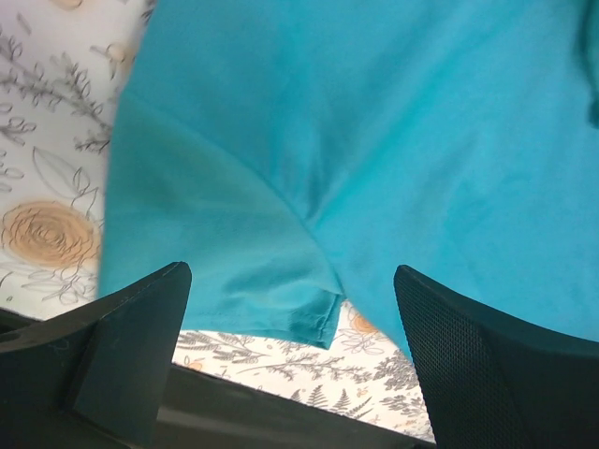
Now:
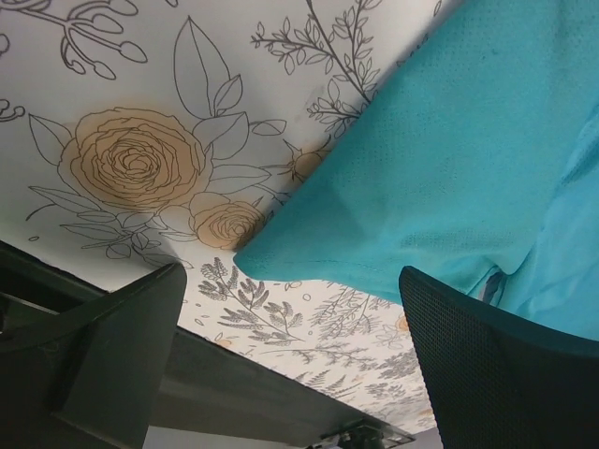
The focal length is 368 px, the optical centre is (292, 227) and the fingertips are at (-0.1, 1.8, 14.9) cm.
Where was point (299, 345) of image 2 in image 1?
[269, 361]
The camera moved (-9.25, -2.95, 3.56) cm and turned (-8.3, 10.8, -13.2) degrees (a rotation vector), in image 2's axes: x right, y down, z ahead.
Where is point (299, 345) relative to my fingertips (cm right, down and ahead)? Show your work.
In image 1: (269, 361)
Lens distortion: small
Without the rotation = (269, 361) rotated by (8.3, -10.8, 13.2) degrees = (176, 291)
Parallax in x = 176 - 299 = -123 px
Pixels from centre = 176 - 292 = -116 px
Depth = (focal length × move right - pixels from centre × move ahead) / parallax = (368 × (-9.25) - (-116) × 3.56) / (-123) = (-3404 - (-412.96)) / (-123) = -2991.04 / (-123) = 24.3 cm
Right of the camera = (x - centre x) × depth / focal length = (299 - 292) × 24.3 / 368 = 0.5 cm
Down from the camera = (y - centre y) × depth / focal length = (345 - 227) × 24.3 / 368 = 7.8 cm
From the fingertips = (right, down, depth) - fingertips = (0.5, 7.8, 24.3) - (-0.1, 1.8, 14.9) = (0.6, 6.0, 9.4) cm
Would closing now pinch that exact spot? no
